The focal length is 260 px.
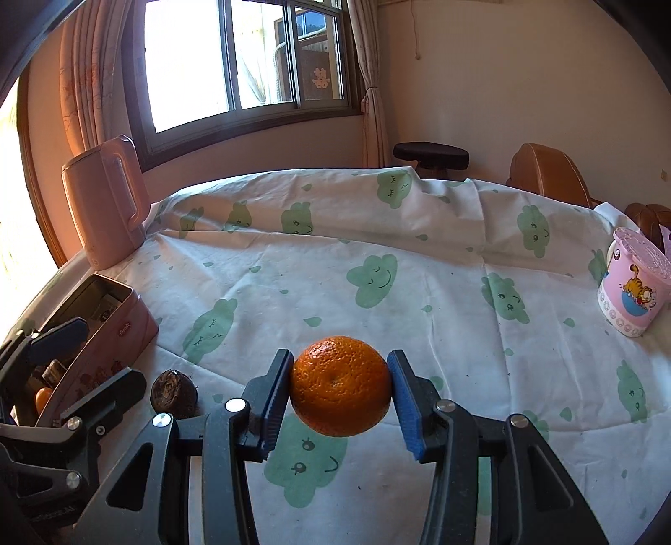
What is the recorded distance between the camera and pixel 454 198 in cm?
26.0

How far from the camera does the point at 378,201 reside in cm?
28.4

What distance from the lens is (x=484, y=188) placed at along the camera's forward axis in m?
0.260

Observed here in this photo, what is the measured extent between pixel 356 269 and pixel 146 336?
21.1 cm

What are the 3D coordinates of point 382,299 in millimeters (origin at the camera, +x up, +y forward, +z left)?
(-9, 210, -36)

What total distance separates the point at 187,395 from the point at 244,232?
0.225m

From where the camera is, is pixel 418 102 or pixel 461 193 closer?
pixel 461 193

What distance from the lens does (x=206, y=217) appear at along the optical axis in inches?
13.57

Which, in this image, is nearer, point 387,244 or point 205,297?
point 205,297

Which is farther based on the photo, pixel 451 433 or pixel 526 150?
pixel 526 150

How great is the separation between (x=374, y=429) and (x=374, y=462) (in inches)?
0.81

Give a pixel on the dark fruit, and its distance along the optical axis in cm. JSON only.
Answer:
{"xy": [173, 394], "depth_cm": 12.7}

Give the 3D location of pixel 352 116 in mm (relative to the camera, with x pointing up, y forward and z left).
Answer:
(1422, 1777, -116)

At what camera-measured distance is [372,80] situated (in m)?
1.611

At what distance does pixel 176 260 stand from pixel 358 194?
0.250m

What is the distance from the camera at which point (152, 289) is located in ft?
0.824

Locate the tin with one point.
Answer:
(113, 348)

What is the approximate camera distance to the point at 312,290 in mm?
227

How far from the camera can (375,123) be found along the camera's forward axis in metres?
1.836
